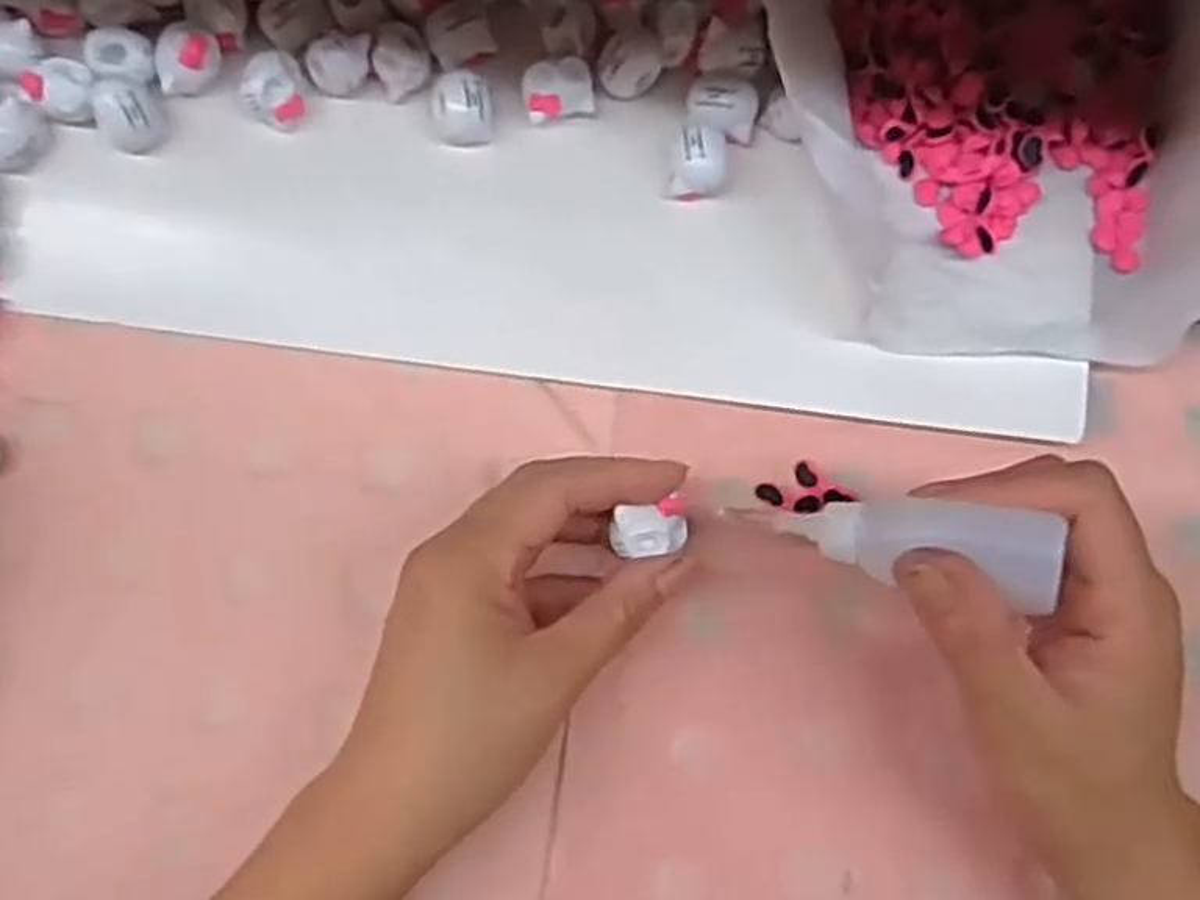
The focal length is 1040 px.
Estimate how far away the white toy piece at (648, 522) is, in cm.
34.1
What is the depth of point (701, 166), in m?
0.37
